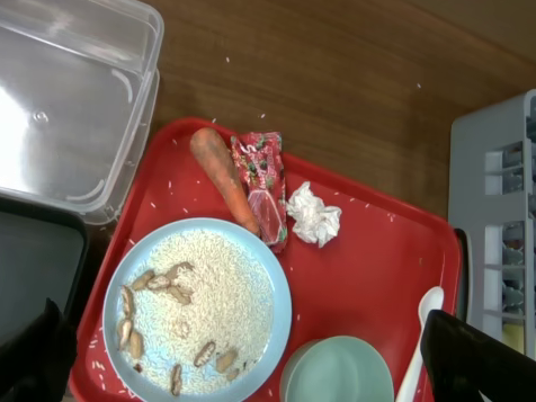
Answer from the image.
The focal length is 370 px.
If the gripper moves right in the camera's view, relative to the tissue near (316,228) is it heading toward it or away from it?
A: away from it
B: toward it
B
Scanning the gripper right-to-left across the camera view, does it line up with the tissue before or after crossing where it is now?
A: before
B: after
A
